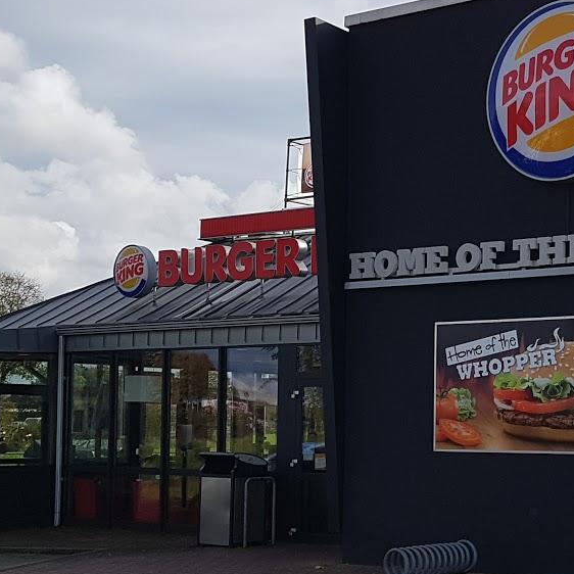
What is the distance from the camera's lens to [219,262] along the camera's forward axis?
19345 mm

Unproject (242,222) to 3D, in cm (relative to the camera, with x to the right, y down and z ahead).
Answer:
(-68, -99, 2023)

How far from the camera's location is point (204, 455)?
17.3m

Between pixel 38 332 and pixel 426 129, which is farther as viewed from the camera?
pixel 38 332

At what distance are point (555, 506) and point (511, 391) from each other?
1335 mm

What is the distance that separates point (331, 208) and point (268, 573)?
4.29 meters

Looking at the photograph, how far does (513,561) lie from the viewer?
1385 centimetres

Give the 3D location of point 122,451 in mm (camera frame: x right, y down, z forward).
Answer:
(-2470, 2480, 19613)

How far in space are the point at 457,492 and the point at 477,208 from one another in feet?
10.5

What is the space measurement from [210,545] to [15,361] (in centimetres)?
470

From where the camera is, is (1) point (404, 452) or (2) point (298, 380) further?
(2) point (298, 380)

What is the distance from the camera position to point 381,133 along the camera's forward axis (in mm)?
15385

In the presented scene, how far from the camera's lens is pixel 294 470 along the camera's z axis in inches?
690

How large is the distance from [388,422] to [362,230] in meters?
2.30

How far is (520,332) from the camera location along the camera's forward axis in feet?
46.0

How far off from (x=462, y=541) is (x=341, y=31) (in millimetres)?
6305

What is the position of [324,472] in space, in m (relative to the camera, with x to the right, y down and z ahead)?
(0.50, 2.48, 17.32)

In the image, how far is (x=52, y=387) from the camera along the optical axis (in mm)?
20156

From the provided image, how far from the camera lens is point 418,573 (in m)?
12.7

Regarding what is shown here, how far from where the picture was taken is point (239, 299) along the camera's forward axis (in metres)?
19.2

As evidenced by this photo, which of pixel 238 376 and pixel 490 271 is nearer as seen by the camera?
pixel 490 271
